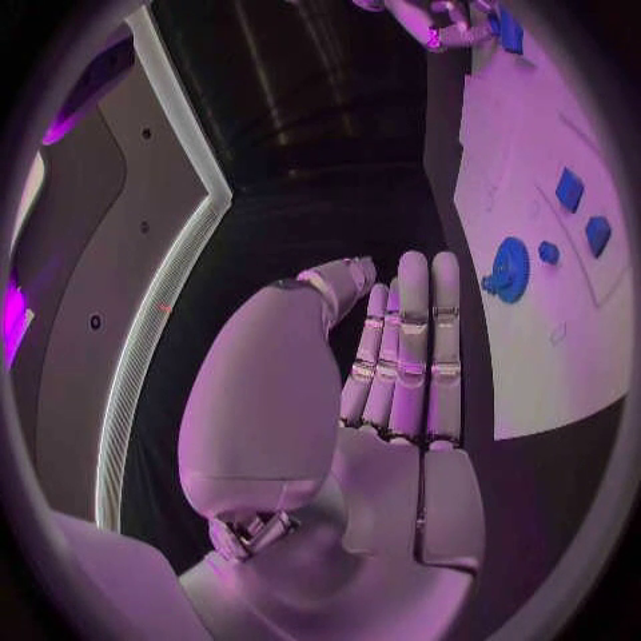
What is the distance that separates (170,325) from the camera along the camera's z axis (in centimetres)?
102.3

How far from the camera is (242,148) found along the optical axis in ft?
3.373

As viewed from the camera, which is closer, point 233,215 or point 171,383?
point 171,383

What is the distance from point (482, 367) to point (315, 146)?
1.211 meters

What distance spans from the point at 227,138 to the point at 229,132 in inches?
1.64

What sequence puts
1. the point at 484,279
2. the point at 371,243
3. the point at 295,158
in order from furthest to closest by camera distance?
the point at 295,158
the point at 371,243
the point at 484,279

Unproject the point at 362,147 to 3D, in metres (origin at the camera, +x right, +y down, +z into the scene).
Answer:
(0.230, -0.807, 0.857)

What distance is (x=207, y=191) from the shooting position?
117.7cm

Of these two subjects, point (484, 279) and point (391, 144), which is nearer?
point (484, 279)

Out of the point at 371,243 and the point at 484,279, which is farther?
the point at 371,243

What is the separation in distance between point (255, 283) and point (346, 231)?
493mm

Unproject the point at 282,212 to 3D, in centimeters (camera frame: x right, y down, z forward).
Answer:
(-25.0, -53.5, 103.2)

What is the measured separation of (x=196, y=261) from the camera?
1.185m

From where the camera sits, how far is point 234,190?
134.0 centimetres

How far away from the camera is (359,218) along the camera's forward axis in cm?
81.9

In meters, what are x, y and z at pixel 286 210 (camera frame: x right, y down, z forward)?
(-0.225, -0.547, 1.028)

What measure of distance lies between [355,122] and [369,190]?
329mm

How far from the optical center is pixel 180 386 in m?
0.802

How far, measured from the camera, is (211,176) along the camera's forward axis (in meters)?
1.151

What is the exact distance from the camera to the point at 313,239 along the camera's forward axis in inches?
34.01

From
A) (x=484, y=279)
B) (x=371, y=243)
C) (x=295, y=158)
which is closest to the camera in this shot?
(x=484, y=279)

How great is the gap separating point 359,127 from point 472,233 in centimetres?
89.9

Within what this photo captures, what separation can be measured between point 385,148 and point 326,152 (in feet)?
1.185
